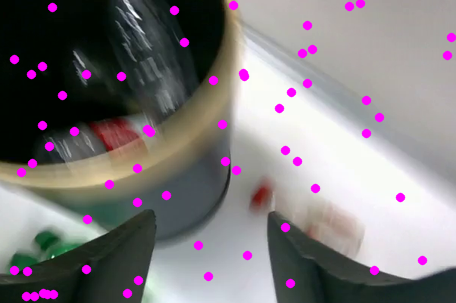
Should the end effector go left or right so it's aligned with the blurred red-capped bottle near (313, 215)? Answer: right
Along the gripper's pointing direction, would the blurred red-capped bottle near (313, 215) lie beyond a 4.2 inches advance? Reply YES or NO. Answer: YES
